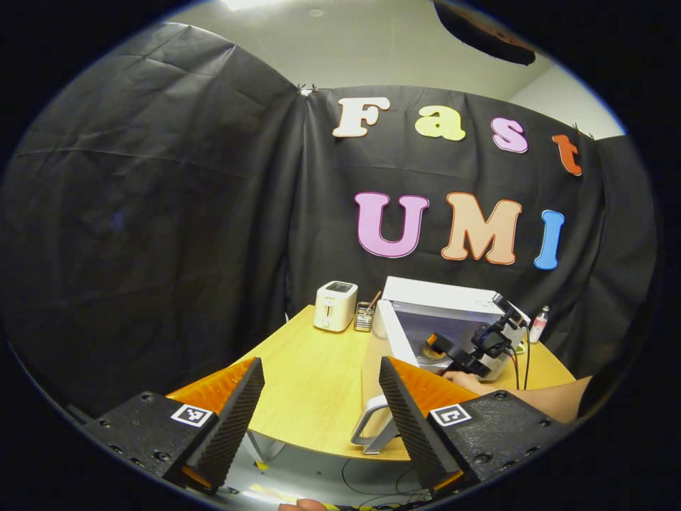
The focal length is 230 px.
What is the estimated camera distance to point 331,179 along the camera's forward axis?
0.985 m

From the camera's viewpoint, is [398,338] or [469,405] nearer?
[469,405]

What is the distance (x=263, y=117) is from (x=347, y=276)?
0.876 meters

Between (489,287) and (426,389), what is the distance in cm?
91.8

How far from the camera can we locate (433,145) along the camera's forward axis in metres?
0.819

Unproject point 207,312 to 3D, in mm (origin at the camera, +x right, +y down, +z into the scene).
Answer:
(-441, 216, 641)

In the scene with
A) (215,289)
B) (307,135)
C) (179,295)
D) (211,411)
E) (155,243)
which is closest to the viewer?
(211,411)

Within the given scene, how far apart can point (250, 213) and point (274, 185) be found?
200 millimetres

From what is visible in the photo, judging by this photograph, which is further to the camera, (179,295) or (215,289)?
(215,289)

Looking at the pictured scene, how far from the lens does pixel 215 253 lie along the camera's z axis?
26.04 inches

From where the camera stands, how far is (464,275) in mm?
833

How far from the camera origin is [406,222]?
897 mm

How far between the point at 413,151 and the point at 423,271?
1.913 ft

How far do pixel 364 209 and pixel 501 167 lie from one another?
668 millimetres

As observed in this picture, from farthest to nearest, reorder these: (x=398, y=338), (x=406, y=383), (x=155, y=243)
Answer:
(x=155, y=243)
(x=398, y=338)
(x=406, y=383)

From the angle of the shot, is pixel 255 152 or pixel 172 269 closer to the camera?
pixel 172 269

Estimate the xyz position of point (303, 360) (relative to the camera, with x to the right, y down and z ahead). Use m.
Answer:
(-0.099, 0.334, 0.564)

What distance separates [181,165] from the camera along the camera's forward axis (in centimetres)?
49.0

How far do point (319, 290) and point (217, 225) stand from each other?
428 millimetres

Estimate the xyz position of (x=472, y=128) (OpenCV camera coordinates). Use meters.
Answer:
(0.613, -0.653, 0.742)

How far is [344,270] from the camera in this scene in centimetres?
101.5

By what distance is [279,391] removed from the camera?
1.382ft

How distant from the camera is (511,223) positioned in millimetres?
729
